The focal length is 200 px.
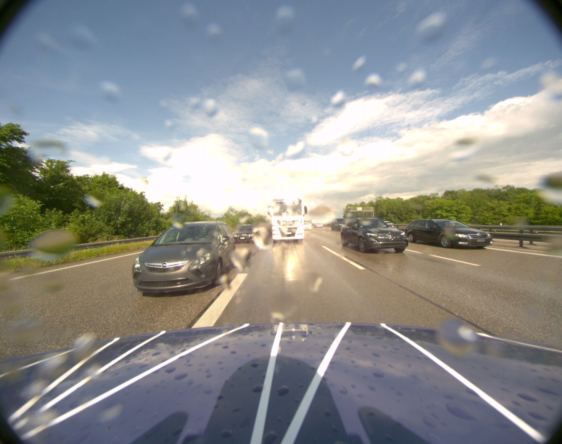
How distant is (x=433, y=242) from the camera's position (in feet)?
34.6

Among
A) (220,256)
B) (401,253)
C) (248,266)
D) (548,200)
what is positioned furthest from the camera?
(548,200)

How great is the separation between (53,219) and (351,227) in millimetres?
19331

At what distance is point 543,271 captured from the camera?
18.7 ft

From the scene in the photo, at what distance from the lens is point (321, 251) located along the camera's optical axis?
35.4 ft

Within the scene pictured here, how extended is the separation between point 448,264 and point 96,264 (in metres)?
14.8

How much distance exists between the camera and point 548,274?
17.9ft

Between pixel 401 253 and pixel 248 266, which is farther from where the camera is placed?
pixel 401 253

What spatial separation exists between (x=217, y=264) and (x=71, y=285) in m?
4.78

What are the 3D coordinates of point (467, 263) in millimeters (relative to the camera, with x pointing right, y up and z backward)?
(6456, -1384, -6864)

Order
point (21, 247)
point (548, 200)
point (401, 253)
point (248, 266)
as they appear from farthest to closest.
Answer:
1. point (548, 200)
2. point (21, 247)
3. point (401, 253)
4. point (248, 266)

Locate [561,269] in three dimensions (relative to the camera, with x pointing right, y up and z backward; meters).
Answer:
(8.36, -1.35, -5.91)

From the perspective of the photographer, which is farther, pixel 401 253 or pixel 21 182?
pixel 21 182

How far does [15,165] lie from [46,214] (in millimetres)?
3411

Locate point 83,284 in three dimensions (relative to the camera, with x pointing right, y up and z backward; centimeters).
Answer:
(-593, -181, -589)

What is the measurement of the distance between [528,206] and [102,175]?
260ft

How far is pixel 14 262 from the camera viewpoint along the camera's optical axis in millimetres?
7728

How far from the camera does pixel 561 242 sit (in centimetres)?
776

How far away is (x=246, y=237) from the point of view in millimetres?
14936

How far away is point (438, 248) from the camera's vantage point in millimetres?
10152

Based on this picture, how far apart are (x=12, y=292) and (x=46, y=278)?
173 cm

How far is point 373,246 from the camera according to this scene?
29.1ft

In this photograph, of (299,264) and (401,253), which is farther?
(401,253)
